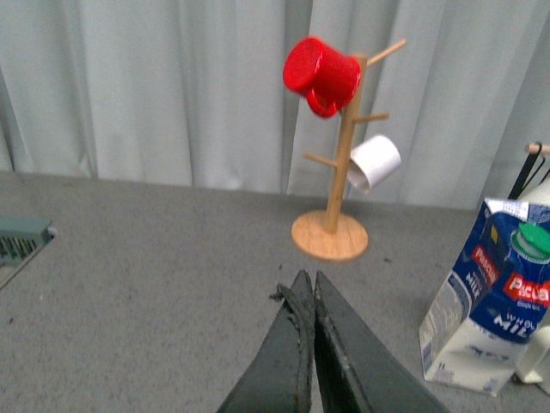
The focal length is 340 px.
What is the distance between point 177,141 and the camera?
2.209 ft

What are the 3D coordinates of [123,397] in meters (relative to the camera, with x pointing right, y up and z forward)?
(-0.155, -0.189, 0.347)

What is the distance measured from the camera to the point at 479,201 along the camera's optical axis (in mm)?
715

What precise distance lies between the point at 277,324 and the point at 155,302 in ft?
1.389

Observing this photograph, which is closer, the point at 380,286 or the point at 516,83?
the point at 380,286

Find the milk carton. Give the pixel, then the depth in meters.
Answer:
(490, 311), 0.301 meters

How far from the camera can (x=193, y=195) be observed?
0.691m

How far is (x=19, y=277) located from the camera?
0.478m

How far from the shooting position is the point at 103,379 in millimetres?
361

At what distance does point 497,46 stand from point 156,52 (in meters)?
0.563

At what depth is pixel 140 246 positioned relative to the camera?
1.805ft

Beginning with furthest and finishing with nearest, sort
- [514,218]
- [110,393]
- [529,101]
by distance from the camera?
[529,101] > [110,393] > [514,218]

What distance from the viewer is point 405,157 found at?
2.143ft

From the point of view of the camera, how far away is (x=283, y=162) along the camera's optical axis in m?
0.693

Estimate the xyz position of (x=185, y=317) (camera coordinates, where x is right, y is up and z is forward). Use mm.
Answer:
(-115, -134, 437)

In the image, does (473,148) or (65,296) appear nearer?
(65,296)

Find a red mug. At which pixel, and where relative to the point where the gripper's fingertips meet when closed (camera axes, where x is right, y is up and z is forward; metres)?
(320,72), offset (0.041, 0.177, 0.288)

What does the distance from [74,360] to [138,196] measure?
0.360m

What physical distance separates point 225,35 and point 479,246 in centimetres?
49.6
